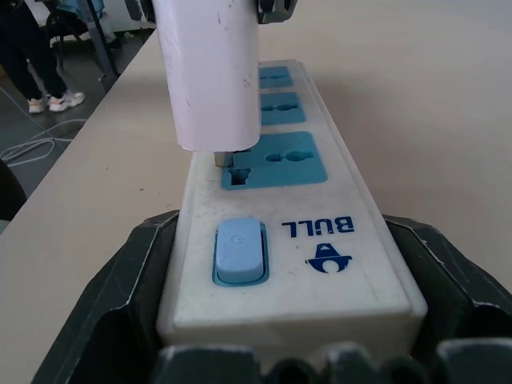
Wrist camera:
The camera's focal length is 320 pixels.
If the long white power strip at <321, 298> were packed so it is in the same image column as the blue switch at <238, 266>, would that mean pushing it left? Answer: yes
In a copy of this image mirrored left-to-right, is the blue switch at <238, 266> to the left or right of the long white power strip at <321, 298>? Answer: right
